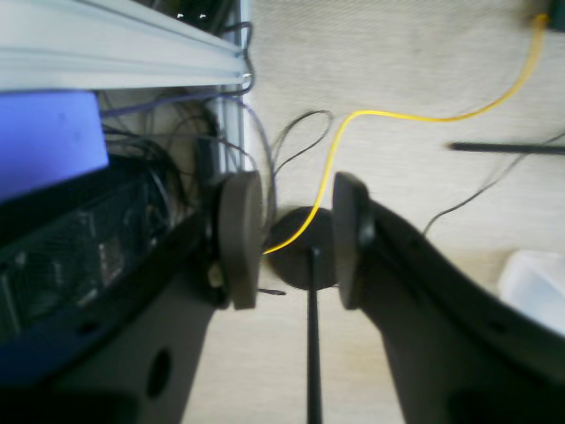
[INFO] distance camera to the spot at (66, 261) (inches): 19.1
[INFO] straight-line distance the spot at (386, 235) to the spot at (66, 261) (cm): 53.3
